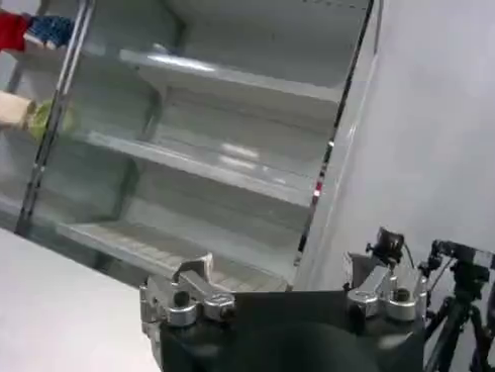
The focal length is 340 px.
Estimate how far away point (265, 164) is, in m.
1.465
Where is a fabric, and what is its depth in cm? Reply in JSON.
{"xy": [9, 108], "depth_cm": 136.5}
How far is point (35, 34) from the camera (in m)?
1.370
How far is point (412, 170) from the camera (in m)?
1.446
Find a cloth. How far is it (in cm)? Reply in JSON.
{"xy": [4, 28], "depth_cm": 142.9}
